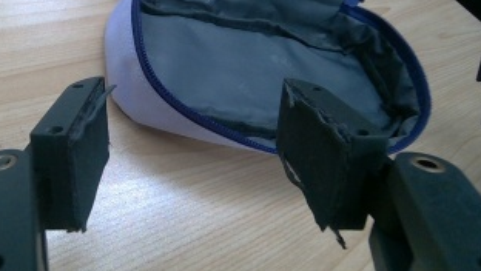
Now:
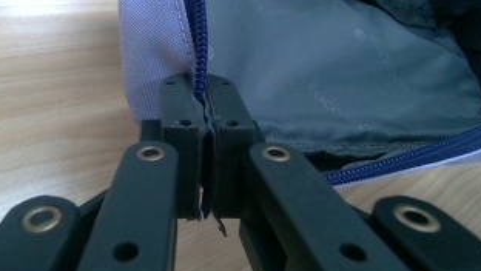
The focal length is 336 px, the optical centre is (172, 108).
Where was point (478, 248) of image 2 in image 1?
on the gripper
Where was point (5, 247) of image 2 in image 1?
on the gripper
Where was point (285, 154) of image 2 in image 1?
on the gripper
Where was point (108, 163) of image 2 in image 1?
hidden
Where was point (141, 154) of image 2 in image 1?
on the gripper
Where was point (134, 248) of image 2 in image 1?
on the gripper
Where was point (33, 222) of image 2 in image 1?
on the gripper
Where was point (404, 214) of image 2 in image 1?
on the gripper
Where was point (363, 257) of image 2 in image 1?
on the gripper
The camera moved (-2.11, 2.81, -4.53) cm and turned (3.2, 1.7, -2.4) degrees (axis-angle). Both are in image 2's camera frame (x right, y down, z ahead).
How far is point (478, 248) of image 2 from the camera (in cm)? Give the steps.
In image 1: it moves with the camera, so can't triangulate
Depth ≈ 5.2 cm
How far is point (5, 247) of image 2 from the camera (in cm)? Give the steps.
In image 1: it moves with the camera, so can't triangulate
Depth ≈ 5.3 cm
